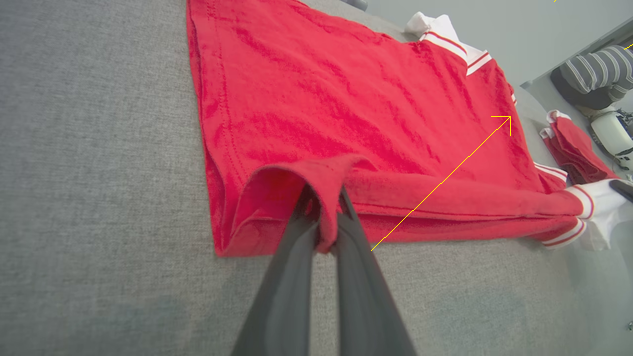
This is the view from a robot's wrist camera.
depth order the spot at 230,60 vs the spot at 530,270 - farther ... The spot at 530,270
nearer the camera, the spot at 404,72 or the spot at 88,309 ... The spot at 88,309
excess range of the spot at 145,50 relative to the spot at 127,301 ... 0.045 metres
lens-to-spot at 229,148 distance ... 0.141 metres
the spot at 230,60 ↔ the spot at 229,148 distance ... 0.072 metres
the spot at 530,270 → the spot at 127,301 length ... 0.322 metres
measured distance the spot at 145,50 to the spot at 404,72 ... 0.238 metres
